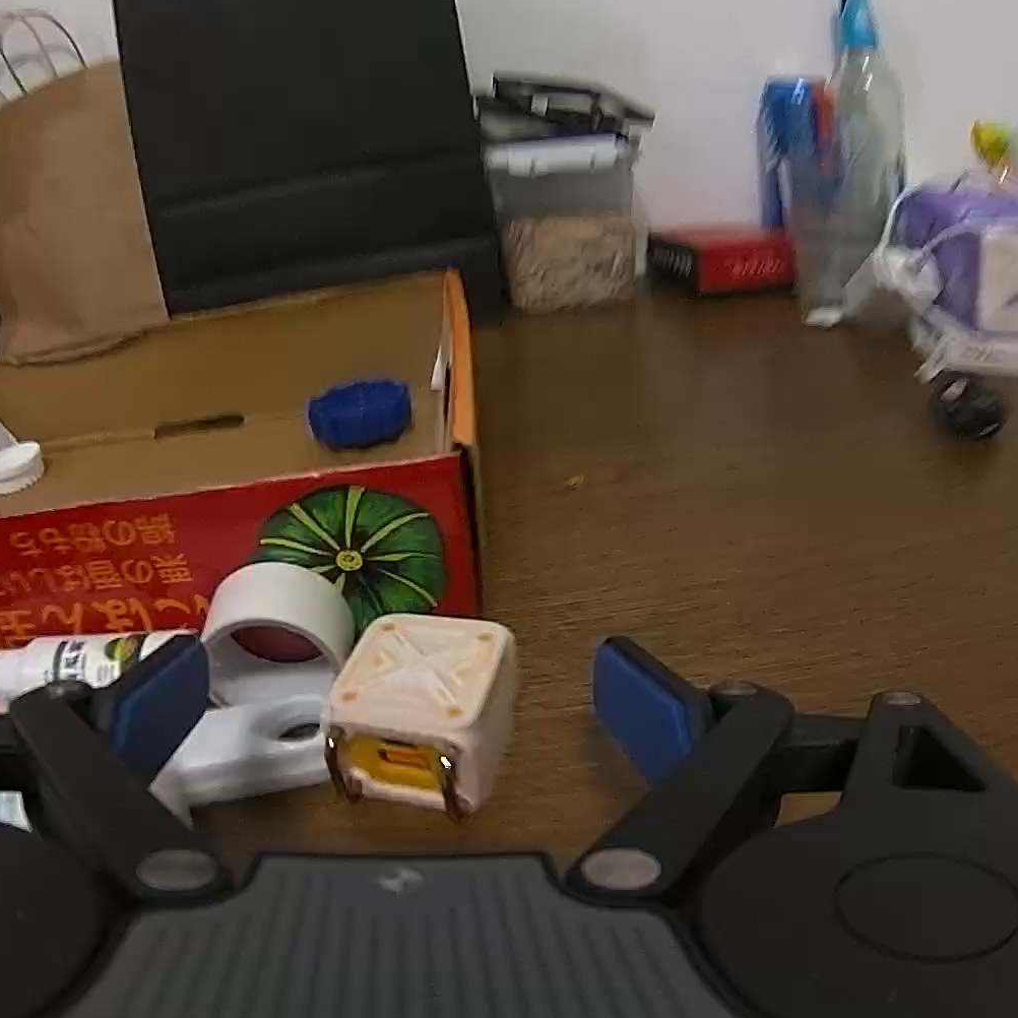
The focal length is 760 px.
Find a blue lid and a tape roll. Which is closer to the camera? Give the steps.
Blue lid: at (370, 411), depth ≈ 38.3 cm
Tape roll: at (268, 595), depth ≈ 21.1 cm
Compare the depths: 21.1 < 38.3
Answer: tape roll
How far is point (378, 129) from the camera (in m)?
0.49
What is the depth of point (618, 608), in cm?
24.7
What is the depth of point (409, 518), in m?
0.21
